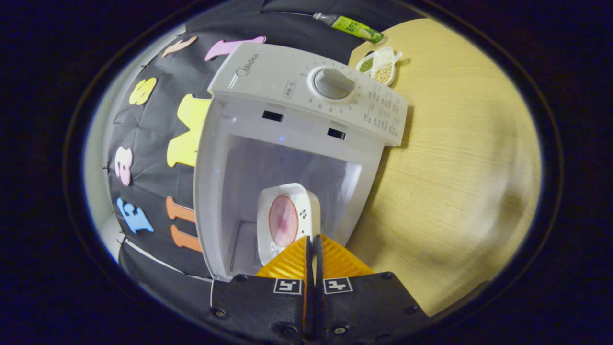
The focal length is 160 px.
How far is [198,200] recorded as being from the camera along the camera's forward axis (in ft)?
0.487

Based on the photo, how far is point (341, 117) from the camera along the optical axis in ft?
0.456

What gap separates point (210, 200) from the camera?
155 millimetres

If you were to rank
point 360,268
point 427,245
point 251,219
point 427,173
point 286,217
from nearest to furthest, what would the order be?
point 360,268, point 427,245, point 427,173, point 286,217, point 251,219

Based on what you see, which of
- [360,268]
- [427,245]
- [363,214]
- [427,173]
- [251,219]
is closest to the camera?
[360,268]

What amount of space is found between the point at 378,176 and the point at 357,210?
0.228 ft

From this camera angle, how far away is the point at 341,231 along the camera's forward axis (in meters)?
0.230

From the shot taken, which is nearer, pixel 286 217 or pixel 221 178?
pixel 221 178

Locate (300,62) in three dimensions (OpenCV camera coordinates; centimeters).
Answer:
(-0.8, -12.7, 11.1)

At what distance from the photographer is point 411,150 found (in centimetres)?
16.8

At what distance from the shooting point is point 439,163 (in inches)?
4.88

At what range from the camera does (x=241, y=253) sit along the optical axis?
10.46 inches

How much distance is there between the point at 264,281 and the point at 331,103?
0.166 meters

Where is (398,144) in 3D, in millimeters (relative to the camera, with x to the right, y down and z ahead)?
(116, -46, 171)

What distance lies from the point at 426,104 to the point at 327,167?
0.228m

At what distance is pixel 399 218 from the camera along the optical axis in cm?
16.5

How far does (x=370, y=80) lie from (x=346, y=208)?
0.200m

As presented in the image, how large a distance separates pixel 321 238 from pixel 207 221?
0.147m

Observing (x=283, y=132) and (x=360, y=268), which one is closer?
(x=360, y=268)

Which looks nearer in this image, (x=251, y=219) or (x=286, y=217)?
(x=286, y=217)

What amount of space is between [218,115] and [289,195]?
0.140 metres

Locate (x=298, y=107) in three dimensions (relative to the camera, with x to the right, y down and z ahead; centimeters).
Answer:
(-1.0, -7.1, 12.7)

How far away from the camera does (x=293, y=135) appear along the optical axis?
162mm
